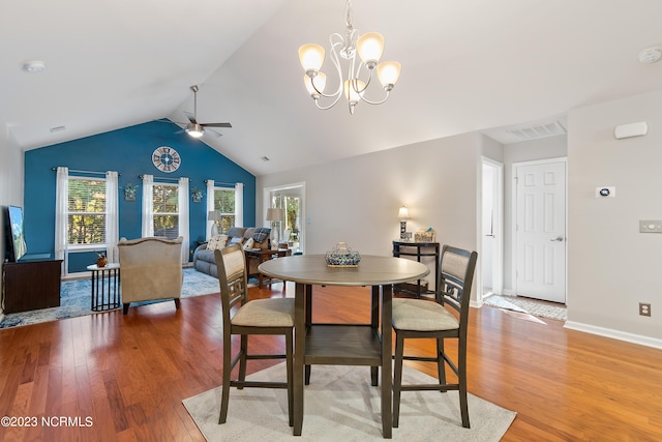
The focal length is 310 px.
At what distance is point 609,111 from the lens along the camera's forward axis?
10.0 ft

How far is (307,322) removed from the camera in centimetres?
221

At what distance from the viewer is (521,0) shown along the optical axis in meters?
2.46

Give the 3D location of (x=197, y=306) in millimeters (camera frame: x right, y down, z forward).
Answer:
(-1745, 1118, 4008)

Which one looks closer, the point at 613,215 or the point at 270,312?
the point at 270,312

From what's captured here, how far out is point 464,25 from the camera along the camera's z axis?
2.81m

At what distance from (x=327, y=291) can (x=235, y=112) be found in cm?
378

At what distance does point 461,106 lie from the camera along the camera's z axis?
12.3 ft

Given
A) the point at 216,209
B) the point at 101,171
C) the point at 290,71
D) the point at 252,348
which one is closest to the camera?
the point at 252,348

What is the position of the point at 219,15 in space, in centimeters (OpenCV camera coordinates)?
(-108, -199, 298)

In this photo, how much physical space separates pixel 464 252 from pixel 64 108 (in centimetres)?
506

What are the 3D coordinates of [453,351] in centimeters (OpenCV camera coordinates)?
(108, 115, 272)

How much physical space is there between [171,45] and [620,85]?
4468 millimetres

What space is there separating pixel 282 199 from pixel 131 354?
5937mm

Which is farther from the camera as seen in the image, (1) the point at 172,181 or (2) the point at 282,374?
(1) the point at 172,181

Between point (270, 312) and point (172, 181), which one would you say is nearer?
point (270, 312)

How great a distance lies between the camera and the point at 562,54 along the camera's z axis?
2.76m

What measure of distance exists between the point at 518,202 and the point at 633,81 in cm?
207

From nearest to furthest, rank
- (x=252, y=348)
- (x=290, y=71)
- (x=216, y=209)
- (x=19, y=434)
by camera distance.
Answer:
(x=19, y=434)
(x=252, y=348)
(x=290, y=71)
(x=216, y=209)

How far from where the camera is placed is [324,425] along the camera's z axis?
173cm

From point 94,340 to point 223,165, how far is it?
5.68 m

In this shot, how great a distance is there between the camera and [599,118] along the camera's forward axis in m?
3.11

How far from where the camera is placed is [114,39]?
2.81 metres
